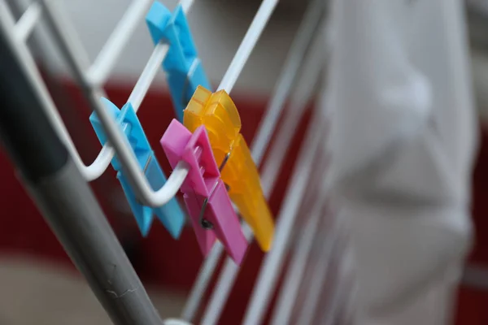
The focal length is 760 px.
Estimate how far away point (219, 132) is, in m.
0.307
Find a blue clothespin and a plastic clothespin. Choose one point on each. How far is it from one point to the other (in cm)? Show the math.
Blue clothespin: at (148, 166), depth ≈ 30.3 cm
Plastic clothespin: at (232, 158), depth ≈ 31.9 cm
Gap in the image plane ≈ 3.3 cm
Depth gap = 31.9 - 30.3 = 1.6 cm
Straight-line distance = √(gap in the image plane² + depth gap²) = √(3.3² + 1.6²) = 3.7 cm
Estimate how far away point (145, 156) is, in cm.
30.0
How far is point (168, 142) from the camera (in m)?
0.286
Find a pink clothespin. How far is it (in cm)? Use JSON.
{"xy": [204, 191], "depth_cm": 29.6}
